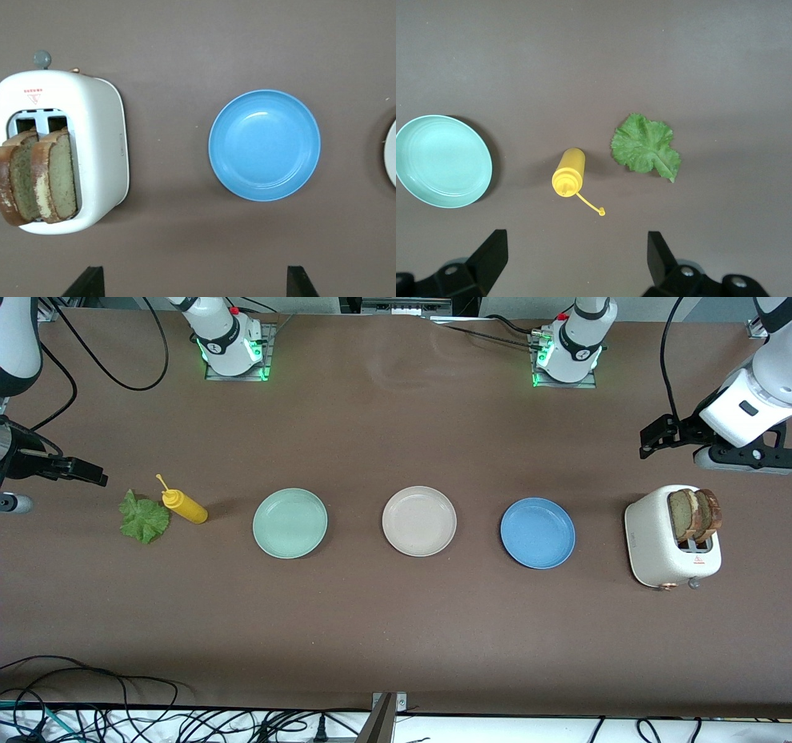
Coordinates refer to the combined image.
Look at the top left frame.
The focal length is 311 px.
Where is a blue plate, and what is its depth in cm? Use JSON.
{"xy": [264, 145], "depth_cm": 56.8}
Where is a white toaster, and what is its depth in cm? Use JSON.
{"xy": [102, 145], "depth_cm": 43.5}
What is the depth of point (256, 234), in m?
0.596
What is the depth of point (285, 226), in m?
0.595
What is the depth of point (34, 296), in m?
0.606
